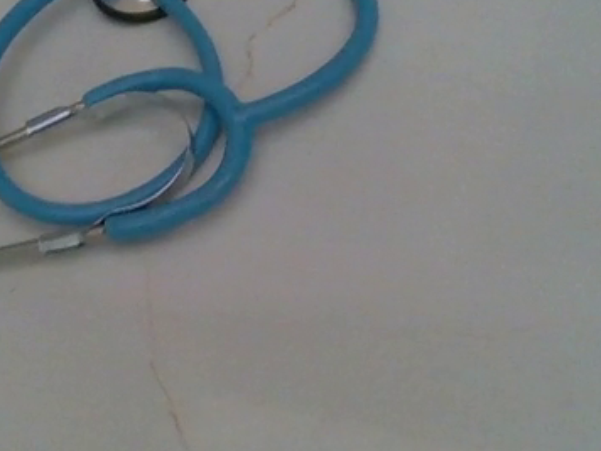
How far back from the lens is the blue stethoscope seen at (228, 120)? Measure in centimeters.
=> The blue stethoscope seen at (228, 120) sits about 23.3 centimeters away.
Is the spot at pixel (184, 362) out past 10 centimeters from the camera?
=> Yep.
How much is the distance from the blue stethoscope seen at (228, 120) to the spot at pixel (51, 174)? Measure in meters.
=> Roughly 0.069 meters in a straight line.
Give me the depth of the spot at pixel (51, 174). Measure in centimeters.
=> The depth is 23.8 centimeters.
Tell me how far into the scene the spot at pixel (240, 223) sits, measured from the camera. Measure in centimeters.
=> It's 22.4 centimeters away.
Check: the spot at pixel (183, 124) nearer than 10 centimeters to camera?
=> Nope.
